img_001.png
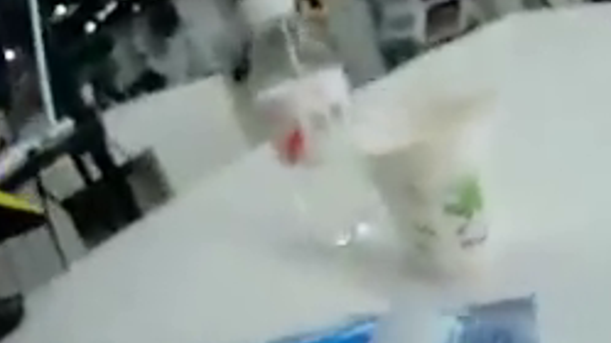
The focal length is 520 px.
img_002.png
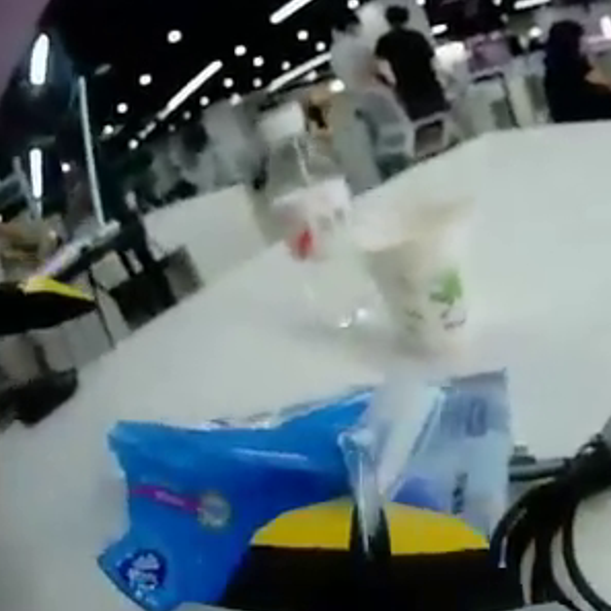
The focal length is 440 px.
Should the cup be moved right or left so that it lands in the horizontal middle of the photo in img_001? left
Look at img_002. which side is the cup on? right
